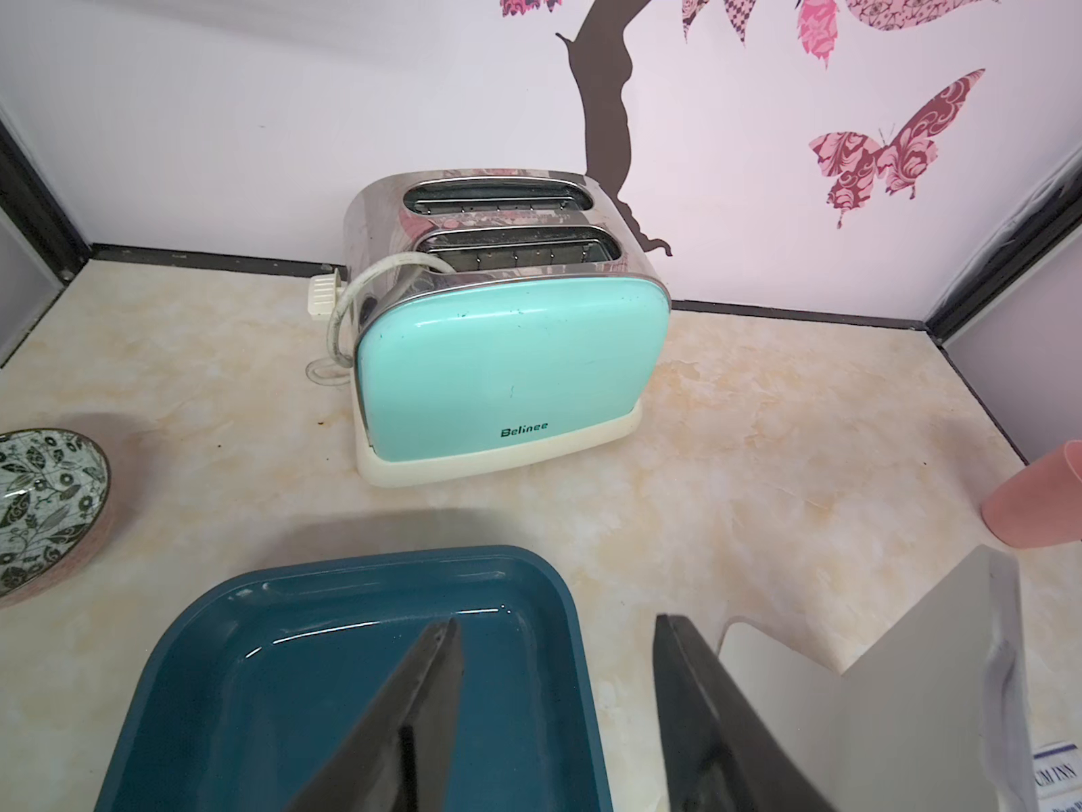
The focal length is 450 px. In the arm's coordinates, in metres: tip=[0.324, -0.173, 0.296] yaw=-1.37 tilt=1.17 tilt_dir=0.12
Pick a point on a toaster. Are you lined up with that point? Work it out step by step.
Toaster: pixel (504, 353)
Going straight down, the gripper lands at: (478, 749)
Gap right in the picture ~ -0.011 m (measured parallel to the ground, though from here the point appears right of the landing spot)
Gap up in the picture ~ 0.202 m
Picture right, in the arm's axes = (cos(yaw), sin(yaw)) = (cos(-1.37), sin(-1.37)) = (0.199, -0.980)
Picture up, in the arm's axes = (-sin(yaw), cos(yaw)) = (0.980, 0.199)
Move = gap right * picture right + gap up * picture up = -0.011 * (0.199, -0.980) + 0.202 * (0.980, 0.199) = (0.196, 0.051) m
New position = tip + move = (0.324, -0.173) + (0.196, 0.051) = (0.520, -0.122) m
Length of the move = sqrt(0.196**2 + 0.051**2) = 0.203 m
Lined up (within 0.02 m)? 0.203 >= 0.02, so no
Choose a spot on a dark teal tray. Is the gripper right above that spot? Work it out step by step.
Dark teal tray: pixel (266, 669)
Going straight down, the gripper lands at: (478, 749)
Gap right in the picture ~ -0.148 m
Gap up in the picture ~ 0.040 m
Picture right, in the arm's axes = (cos(yaw), sin(yaw)) = (cos(-1.37), sin(-1.37)) = (0.199, -0.980)
Picture up, in the arm's axes = (-sin(yaw), cos(yaw)) = (0.980, 0.199)
Move = gap right * picture right + gap up * picture up = -0.148 * (0.199, -0.980) + 0.040 * (0.980, 0.199) = (0.010, 0.153) m
New position = tip + move = (0.324, -0.173) + (0.010, 0.153) = (0.334, -0.020) m
Length of the move = sqrt(0.010**2 + 0.153**2) = 0.153 m
Lined up (within 0.02 m)? 0.153 >= 0.02, so no
